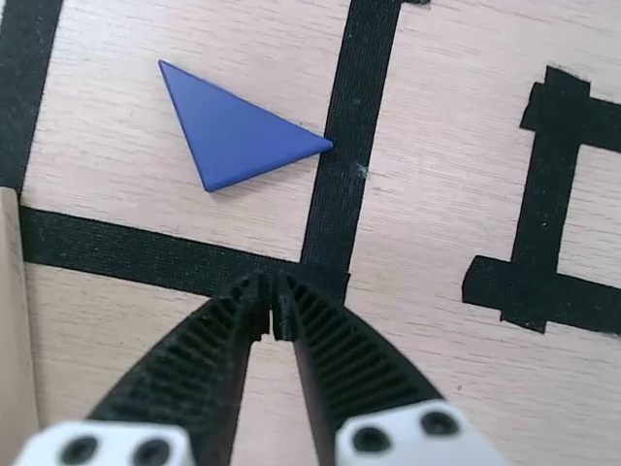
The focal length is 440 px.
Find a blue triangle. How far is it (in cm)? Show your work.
Pixel: (238, 141)
Edge pixels: (204, 188), (246, 102)
Size in pixels = √((246 - 204)² + (188 - 102)²) = 96 px
Real size ≈ 3.3 cm
Distance = focal length × real size / size in pixels = 440 × 3.3 / 96 = 15.1 cm
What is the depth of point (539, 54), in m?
0.170
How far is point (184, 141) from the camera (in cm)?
15.9
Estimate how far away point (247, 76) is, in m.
0.161
